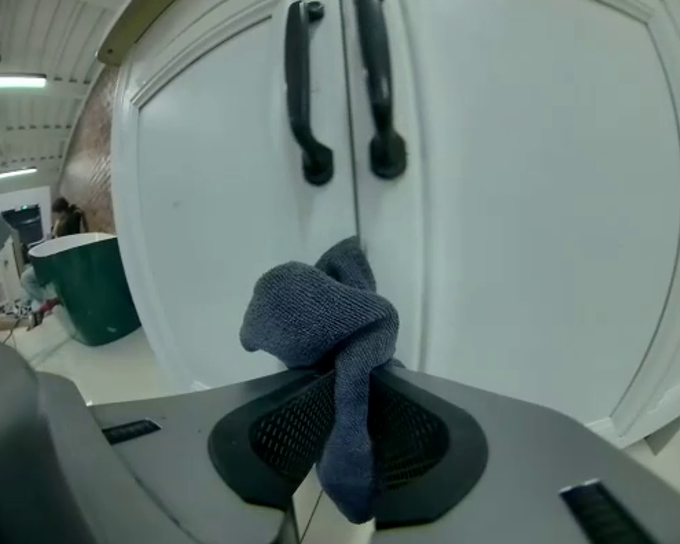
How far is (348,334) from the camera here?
0.305ft

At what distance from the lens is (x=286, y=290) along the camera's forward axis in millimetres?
87

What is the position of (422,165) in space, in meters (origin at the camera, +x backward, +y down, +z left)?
(-0.088, -0.051, -0.039)

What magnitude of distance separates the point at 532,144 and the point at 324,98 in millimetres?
112

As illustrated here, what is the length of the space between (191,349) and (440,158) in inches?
12.01

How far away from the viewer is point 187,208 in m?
0.15

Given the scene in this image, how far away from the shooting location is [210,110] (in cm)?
12.0

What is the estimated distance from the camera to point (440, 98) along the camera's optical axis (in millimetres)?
75

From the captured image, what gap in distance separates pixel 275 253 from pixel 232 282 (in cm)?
5.3

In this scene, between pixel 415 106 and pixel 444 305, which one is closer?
pixel 415 106

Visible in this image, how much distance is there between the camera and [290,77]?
2.93 inches

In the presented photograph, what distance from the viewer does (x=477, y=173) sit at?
0.08m

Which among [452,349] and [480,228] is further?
[452,349]

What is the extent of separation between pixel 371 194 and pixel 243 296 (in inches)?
4.91

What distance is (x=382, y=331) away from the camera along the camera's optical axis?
98 millimetres

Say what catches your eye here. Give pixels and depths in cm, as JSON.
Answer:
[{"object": "white sink cabinet", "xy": [535, 197], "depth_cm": 7.5}]

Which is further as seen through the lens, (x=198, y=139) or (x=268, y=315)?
(x=198, y=139)

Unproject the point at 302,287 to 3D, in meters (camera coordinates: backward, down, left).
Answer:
(-0.088, 0.007, 0.016)
